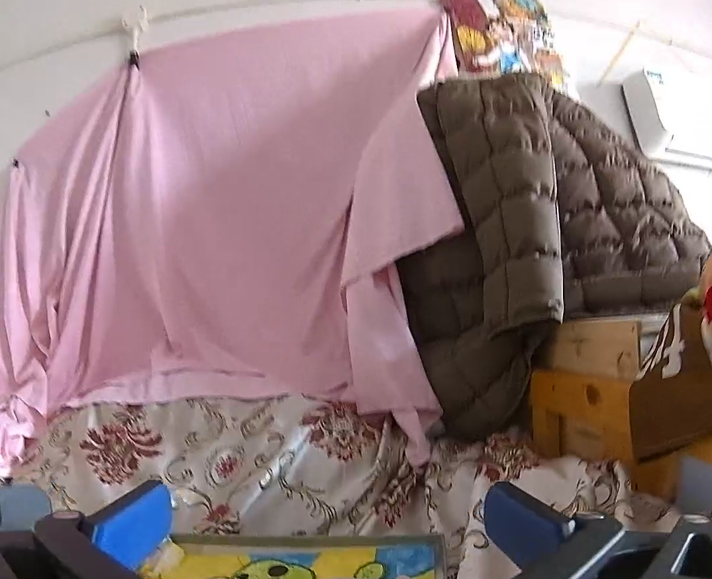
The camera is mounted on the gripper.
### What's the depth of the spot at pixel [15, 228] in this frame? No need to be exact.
About 1.09 m from the camera.

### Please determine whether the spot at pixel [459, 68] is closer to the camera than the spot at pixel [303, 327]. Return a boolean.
false

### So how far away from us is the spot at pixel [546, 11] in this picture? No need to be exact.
Approximately 1.40 m.

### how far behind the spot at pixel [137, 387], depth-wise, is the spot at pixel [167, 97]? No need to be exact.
Depth difference is 0.37 m.

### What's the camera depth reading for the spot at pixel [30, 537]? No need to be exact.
About 0.07 m.

